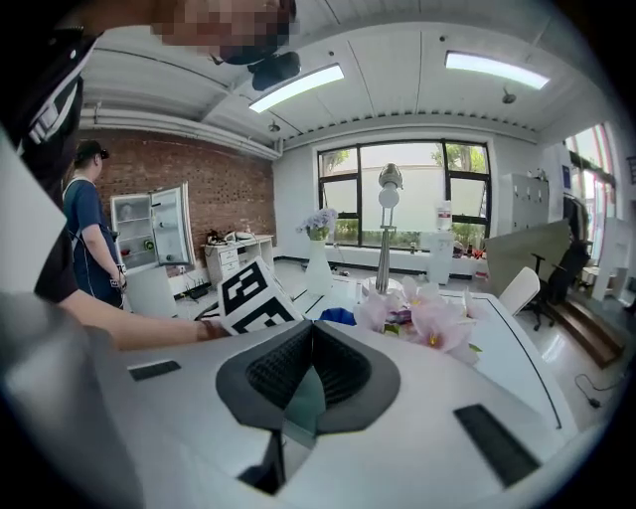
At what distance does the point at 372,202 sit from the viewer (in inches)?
112.36

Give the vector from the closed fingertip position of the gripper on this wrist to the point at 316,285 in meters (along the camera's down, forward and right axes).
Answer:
(0.081, 0.427, 0.009)

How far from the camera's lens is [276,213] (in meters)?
3.620

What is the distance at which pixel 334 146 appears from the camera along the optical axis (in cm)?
283.8

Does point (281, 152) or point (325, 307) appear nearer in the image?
point (325, 307)

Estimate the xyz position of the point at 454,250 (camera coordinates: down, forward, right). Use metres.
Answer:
(0.021, 2.061, 2.412)

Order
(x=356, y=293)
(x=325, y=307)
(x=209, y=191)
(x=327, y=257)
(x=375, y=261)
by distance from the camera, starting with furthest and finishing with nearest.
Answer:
(x=327, y=257), (x=375, y=261), (x=209, y=191), (x=356, y=293), (x=325, y=307)

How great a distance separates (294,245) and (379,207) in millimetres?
2062

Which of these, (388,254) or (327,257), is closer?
(388,254)

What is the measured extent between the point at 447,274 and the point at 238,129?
4.462 m

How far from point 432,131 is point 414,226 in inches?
70.33

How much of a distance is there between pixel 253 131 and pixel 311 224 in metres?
3.233

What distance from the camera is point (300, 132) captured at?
106.54 inches

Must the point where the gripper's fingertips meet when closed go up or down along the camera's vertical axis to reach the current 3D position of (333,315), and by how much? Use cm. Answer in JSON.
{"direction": "down", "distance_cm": 7.2}

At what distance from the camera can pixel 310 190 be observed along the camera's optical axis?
3108 millimetres

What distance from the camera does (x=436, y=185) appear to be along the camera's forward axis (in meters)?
2.219

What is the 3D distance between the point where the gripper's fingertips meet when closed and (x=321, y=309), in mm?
374

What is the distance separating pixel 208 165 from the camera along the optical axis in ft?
6.678

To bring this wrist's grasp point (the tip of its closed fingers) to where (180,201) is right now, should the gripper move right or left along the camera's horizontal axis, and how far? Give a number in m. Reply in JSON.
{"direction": "left", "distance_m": 1.274}

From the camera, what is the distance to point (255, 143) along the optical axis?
7.837 ft

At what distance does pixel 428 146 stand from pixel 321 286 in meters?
3.360

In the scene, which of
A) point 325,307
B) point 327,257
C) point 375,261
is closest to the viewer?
point 325,307

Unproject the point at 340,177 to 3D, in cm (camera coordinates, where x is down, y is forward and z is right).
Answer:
(-153.8, 302.8, 52.4)

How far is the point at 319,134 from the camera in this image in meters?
2.611

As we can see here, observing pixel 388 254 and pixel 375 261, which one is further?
pixel 375 261

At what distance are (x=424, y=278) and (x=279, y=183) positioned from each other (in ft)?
11.956

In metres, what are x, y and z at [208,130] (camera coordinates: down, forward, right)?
(-1.766, 1.594, -1.609)
